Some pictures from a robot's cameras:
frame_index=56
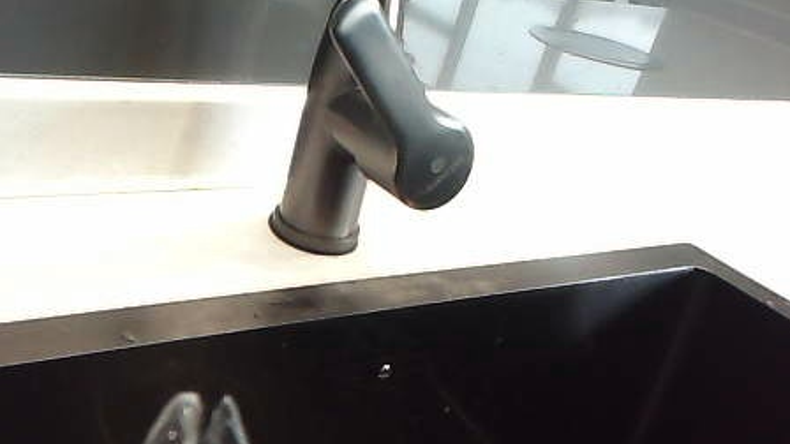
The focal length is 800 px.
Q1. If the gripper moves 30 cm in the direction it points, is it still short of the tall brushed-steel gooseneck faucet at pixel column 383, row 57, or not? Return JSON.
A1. {"estimate": false}

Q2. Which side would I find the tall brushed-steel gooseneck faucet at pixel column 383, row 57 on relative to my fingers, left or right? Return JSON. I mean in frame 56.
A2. {"estimate": "right"}

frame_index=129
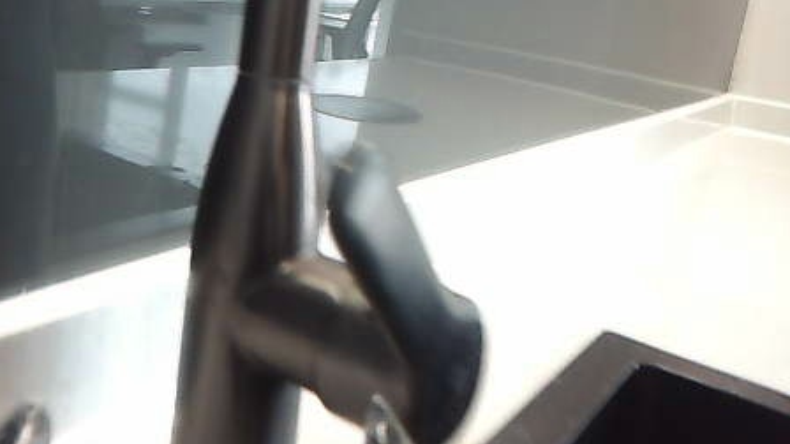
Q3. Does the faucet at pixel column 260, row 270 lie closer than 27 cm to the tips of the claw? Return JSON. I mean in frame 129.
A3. {"estimate": true}

